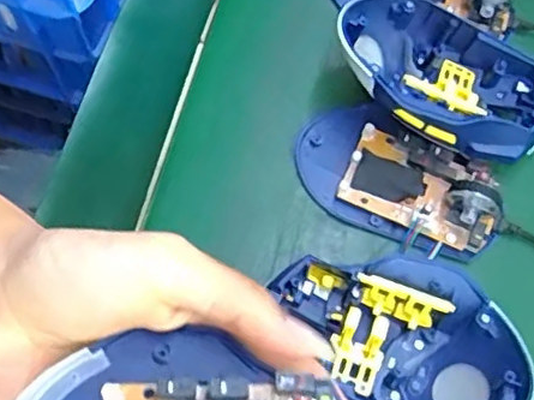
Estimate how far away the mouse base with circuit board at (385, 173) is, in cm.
35.6
